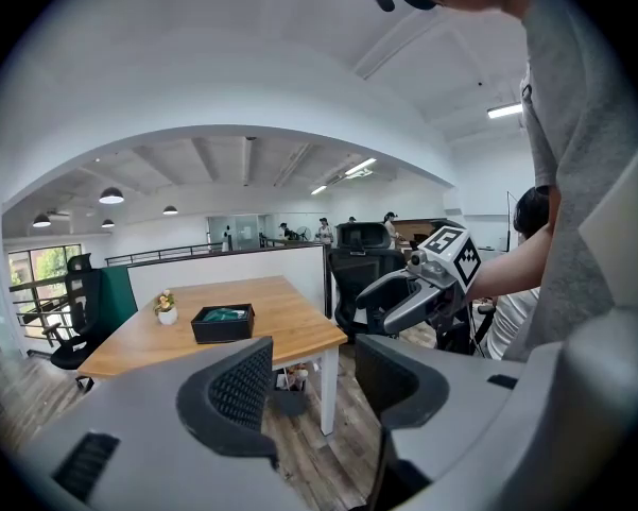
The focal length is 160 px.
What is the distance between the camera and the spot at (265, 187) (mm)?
The depth is 5639 mm.
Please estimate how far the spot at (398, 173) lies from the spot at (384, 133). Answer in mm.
Somewhere around 2839 mm.
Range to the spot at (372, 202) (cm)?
It's roughly 496.1 cm from the lens.
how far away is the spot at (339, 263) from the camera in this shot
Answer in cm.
It's about 108.2 cm away.
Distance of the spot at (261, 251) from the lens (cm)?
Somewhere near 133.7 cm.
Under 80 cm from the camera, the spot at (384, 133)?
No
